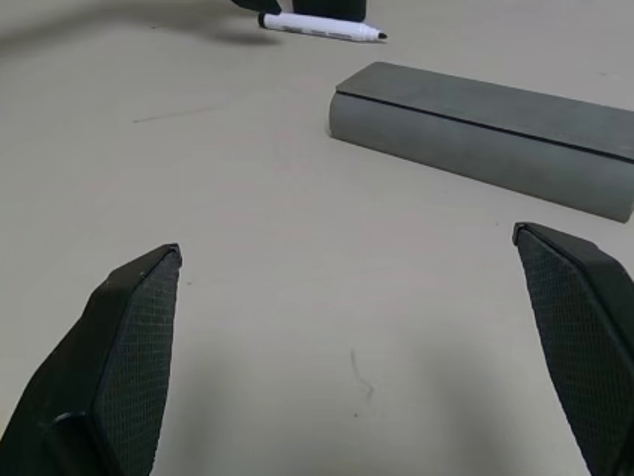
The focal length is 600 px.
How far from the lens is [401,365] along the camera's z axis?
207mm

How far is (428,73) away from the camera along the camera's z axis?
32.1 centimetres

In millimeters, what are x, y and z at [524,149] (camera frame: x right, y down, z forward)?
(93, -39, 266)

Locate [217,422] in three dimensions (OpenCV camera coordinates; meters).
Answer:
(-0.032, 0.059, 0.190)

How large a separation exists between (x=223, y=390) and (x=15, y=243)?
0.436 feet

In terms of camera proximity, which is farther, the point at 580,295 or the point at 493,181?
the point at 493,181

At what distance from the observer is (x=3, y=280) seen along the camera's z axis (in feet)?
0.800

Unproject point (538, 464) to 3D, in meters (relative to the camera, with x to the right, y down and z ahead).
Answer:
(0.066, 0.068, 0.179)

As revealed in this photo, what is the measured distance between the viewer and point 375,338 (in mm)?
217

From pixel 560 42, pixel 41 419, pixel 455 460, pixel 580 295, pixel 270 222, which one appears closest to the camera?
pixel 41 419

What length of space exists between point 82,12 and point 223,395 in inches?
18.52

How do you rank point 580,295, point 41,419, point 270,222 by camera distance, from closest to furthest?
1. point 41,419
2. point 580,295
3. point 270,222

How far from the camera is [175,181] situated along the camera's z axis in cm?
30.1

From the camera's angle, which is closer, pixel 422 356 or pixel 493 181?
pixel 422 356

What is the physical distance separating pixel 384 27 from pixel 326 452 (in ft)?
1.229

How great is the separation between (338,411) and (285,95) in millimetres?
237

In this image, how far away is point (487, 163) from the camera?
0.919 feet

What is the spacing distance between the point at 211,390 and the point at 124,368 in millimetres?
111

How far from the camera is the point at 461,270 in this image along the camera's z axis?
24.4 cm

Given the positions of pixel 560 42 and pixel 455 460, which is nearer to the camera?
pixel 455 460

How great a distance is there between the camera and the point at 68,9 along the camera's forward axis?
1.808ft

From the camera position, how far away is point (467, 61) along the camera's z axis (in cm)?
41.1

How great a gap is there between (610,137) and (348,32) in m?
0.237
